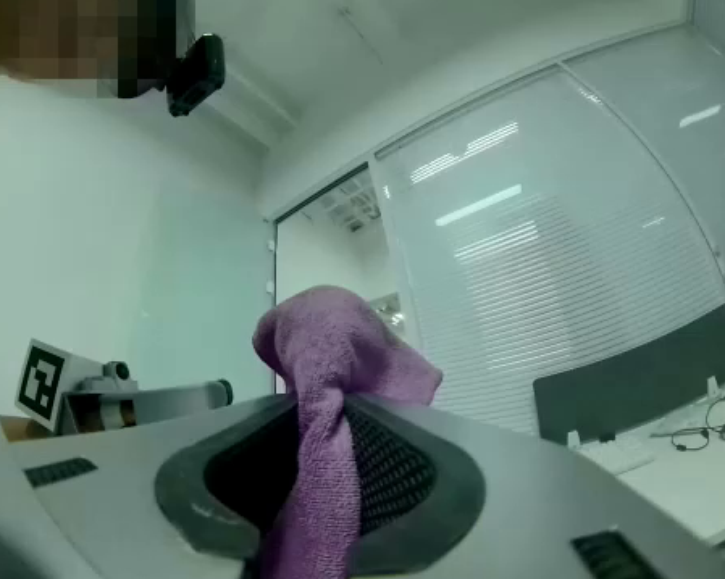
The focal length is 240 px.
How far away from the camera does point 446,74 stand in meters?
1.245

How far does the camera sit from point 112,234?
82.8cm

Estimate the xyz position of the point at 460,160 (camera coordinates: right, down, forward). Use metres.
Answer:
(0.519, -0.642, 1.130)

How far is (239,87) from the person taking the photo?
5.320 feet

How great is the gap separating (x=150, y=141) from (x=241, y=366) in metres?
1.640

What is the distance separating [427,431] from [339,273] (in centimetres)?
282.1

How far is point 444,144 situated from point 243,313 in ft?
5.020

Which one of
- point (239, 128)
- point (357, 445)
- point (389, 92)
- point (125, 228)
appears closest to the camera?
point (357, 445)

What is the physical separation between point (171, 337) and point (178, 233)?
0.628 meters

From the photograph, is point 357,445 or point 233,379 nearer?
point 357,445

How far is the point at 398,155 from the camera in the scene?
1345 millimetres

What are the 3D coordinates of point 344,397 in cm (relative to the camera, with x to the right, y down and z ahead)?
(-0.7, 4.7, 10.2)

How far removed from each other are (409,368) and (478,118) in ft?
4.986

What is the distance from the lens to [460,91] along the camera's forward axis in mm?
1158

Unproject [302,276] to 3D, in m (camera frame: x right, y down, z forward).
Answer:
(-0.574, -0.122, 2.298)

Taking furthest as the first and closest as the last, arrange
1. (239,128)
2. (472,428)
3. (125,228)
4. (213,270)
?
(239,128), (213,270), (125,228), (472,428)

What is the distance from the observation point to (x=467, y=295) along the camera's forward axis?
0.974 m

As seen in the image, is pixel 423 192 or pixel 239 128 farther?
pixel 239 128

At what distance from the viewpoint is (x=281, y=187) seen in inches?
70.95

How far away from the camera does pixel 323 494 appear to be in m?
0.087

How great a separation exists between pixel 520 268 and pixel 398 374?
0.978 meters

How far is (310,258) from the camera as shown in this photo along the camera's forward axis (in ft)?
8.185

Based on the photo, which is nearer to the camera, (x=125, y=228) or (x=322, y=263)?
(x=125, y=228)
